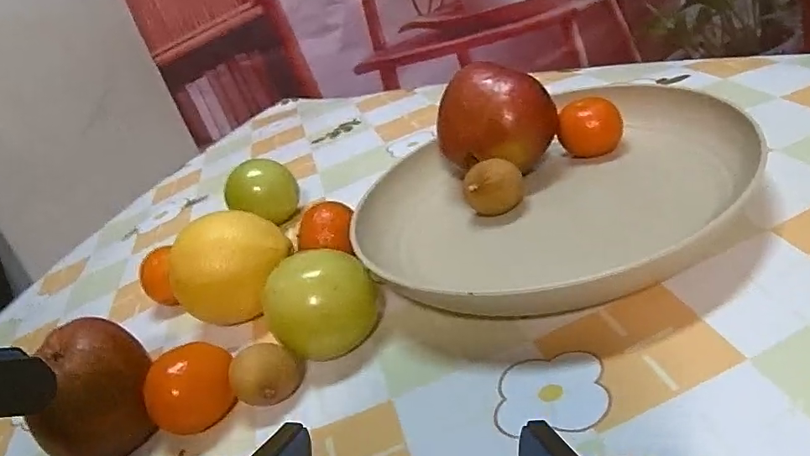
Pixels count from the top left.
[request] Trimming the image from the bottom edge upward, which of the lemon or the apple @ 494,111 stays visible longer?
[a] the lemon
[b] the apple
[reply] [b] the apple
[request] Moving the center of a region of interest from the green fruit @ 322,304 over to the apple, is the horizontal move to the right or left?
[a] left
[b] right
[reply] [b] right
[request] After img = np.fliplr(img), which side of the apple is the lemon on, right or left?
[a] left
[b] right
[reply] [b] right
[request] Trimming the picture strip by strip from its bottom, does the apple survive longer than the green fruit @ 322,304?
[a] no
[b] yes
[reply] [b] yes
